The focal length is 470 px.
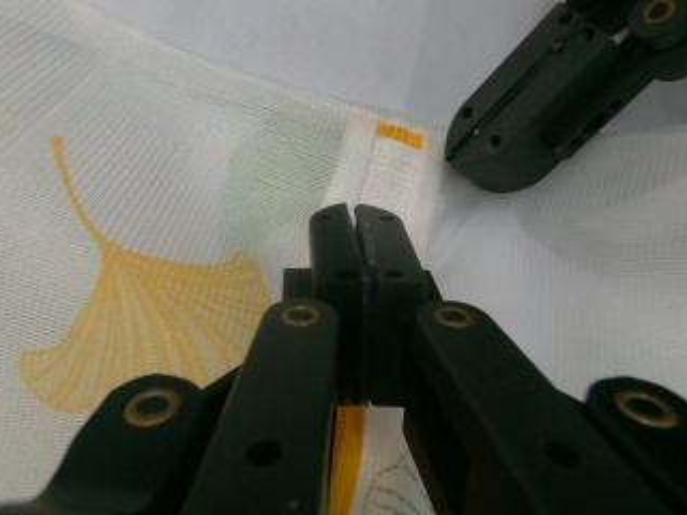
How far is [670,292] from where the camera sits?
0.123 meters

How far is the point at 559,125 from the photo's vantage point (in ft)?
0.346

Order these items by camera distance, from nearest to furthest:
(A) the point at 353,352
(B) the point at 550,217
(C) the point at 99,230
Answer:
1. (A) the point at 353,352
2. (C) the point at 99,230
3. (B) the point at 550,217

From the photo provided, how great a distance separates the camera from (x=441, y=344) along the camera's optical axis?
0.067 metres

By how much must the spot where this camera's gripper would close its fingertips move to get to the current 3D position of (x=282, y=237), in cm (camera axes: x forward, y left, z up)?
(0.4, 1.4, 0.0)

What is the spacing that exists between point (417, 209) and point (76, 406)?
3.52 inches

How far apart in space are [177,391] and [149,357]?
0.042 metres

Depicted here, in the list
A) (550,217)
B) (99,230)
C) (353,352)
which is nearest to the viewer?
(353,352)

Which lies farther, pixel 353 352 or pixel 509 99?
pixel 509 99

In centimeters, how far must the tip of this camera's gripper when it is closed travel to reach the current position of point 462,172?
3.6

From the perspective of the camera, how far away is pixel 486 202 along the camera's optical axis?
0.410ft

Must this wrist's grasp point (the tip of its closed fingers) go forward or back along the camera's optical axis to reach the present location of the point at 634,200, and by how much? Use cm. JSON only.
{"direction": "forward", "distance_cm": 1.9}

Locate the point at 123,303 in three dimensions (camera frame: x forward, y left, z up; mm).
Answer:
(101, 49, -10)

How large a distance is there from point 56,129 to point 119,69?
2.3 centimetres

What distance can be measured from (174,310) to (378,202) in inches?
2.17

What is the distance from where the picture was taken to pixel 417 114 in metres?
0.131

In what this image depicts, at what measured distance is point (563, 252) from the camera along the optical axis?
0.125 meters

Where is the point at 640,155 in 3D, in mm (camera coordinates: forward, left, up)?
(128, -80, 27)

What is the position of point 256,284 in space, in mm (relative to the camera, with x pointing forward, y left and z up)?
(107, 20, -6)

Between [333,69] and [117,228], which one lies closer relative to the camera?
[117,228]

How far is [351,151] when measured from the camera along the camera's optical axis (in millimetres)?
122

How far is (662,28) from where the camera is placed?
0.297 feet

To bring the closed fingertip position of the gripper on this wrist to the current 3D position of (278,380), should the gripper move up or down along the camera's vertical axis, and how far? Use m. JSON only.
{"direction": "down", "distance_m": 0.020}

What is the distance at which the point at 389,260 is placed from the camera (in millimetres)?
82

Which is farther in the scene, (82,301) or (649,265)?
(649,265)

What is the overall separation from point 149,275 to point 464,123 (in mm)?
84

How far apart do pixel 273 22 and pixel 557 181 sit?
92 millimetres
